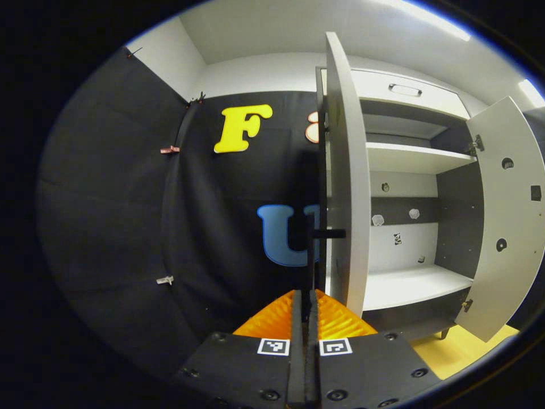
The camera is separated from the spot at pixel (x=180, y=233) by 819 millimeters.
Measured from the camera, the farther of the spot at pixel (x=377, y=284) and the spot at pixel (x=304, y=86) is the spot at pixel (x=304, y=86).
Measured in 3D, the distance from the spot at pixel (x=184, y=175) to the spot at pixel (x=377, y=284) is 993 millimeters.
